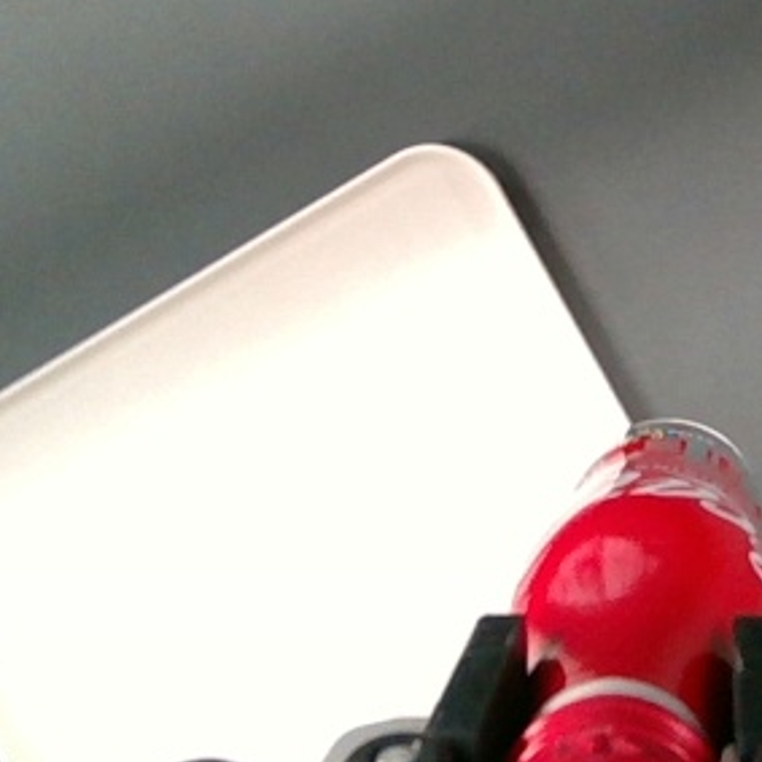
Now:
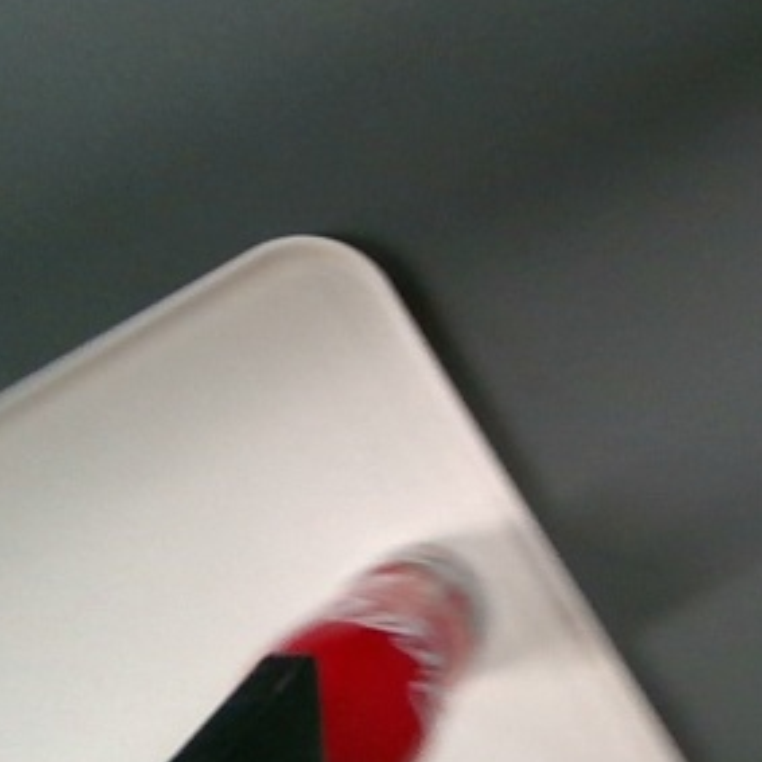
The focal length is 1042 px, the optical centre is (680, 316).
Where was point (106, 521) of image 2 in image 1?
[290, 358]
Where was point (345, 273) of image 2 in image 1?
[465, 173]
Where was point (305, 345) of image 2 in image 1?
[434, 231]
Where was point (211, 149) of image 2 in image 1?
[362, 69]
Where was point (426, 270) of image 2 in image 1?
[528, 173]
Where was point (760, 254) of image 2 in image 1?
out of view
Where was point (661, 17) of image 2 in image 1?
out of view
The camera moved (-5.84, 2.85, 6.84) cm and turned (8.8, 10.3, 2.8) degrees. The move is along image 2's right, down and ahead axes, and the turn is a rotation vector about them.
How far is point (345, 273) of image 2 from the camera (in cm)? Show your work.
Same point in image 1: (465, 173)
Lens distortion: small
Corrected for the turn = (465, 173) rotated by (-8.8, -10.3, -2.8) degrees = (259, 347)
Parallax in x = 259 - 345 = -86 px
Pixels from centre = 259 - 680 = -421 px
Depth = (focal length · move right - pixels from centre · move ahead) / parallax = (1042 · (-5.84) - (-421) · 6.84) / (-86) = (-6085.28 - (-2879.64)) / (-86) = -3205.64 / (-86) = 37.3 cm
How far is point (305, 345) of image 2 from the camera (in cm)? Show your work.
Same point in image 1: (434, 231)
Lens distortion: small
Corrected for the turn = (434, 231) rotated by (-8.8, -10.3, -2.8) degrees = (225, 409)
Parallax in x = 225 - 305 = -80 px
Pixels from centre = 225 - 680 = -455 px
Depth = (focal length · move right - pixels from centre · move ahead) / parallax = (1042 · (-5.84) - (-455) · 6.84) / (-80) = (-6085.28 - (-3112.2)) / (-80) = -2973.08 / (-80) = 37.2 cm
